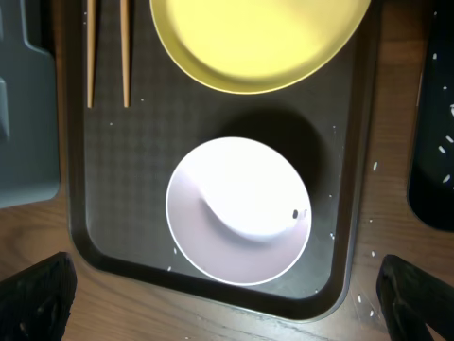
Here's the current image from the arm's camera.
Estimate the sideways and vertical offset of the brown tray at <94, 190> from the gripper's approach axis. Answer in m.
0.148 m left, 0.096 m down.
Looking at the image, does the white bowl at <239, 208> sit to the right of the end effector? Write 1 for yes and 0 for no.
1
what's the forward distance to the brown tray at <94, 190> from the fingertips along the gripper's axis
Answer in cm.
Approximately 23.4 cm.
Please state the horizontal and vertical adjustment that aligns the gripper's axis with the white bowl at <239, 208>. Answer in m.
0.015 m right, 0.082 m down.
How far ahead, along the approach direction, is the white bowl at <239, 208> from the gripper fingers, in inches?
Approximately 6.9 in.
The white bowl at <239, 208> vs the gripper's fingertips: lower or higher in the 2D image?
Higher.
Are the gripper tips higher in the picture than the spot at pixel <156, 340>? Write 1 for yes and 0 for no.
1.
